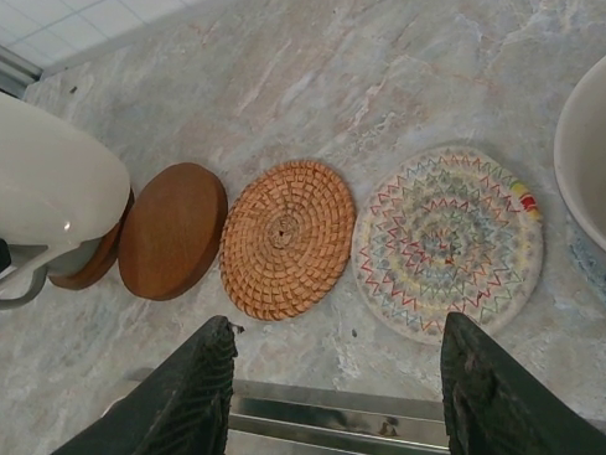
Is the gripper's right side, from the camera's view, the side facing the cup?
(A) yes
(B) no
B
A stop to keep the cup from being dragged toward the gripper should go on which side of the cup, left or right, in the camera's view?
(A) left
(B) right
B
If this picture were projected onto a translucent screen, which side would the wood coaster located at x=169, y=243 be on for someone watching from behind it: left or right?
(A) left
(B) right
B
